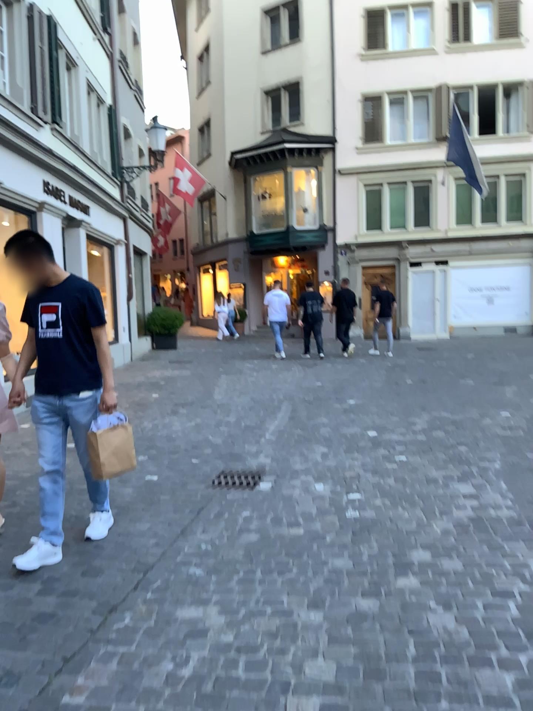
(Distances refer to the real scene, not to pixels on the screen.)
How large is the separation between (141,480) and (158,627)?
2103 millimetres

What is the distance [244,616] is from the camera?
2475 millimetres

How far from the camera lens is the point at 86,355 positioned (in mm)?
3158

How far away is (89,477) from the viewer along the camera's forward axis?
316 centimetres

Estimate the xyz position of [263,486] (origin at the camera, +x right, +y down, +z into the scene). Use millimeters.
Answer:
(-12, 1001, 4301)

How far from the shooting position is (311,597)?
261 centimetres

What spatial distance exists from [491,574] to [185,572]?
1.44 meters

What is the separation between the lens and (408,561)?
9.55 feet

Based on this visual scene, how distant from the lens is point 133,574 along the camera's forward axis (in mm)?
2914

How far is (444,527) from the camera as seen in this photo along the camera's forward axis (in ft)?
10.8

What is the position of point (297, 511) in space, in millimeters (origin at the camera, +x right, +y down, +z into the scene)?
(198, 1021, 3717)

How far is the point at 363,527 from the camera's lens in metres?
3.37

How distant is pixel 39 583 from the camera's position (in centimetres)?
281

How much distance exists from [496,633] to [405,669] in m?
0.46

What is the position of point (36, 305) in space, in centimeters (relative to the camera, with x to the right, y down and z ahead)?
(-122, -22, 317)

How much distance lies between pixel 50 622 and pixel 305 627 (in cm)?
107
